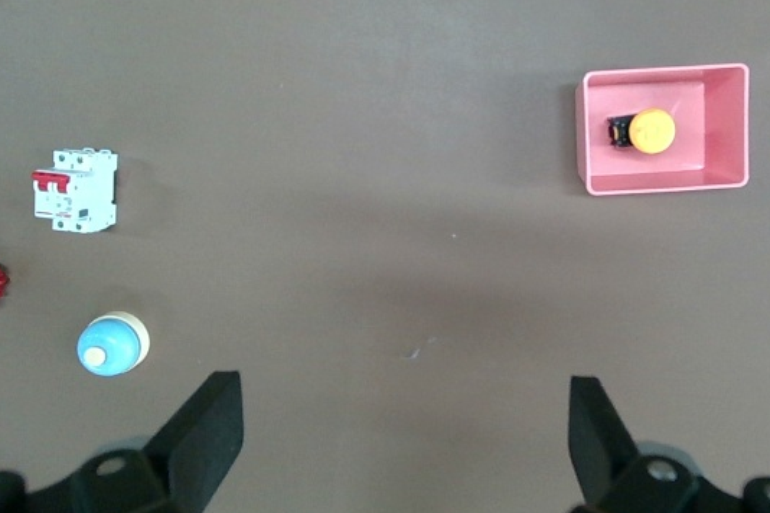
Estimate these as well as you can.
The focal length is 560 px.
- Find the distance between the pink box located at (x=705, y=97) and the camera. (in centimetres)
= 55.4
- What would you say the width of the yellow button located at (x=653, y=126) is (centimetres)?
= 3.9
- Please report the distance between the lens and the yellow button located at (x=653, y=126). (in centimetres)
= 47.6
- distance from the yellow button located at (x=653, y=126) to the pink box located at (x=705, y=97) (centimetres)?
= 11.8
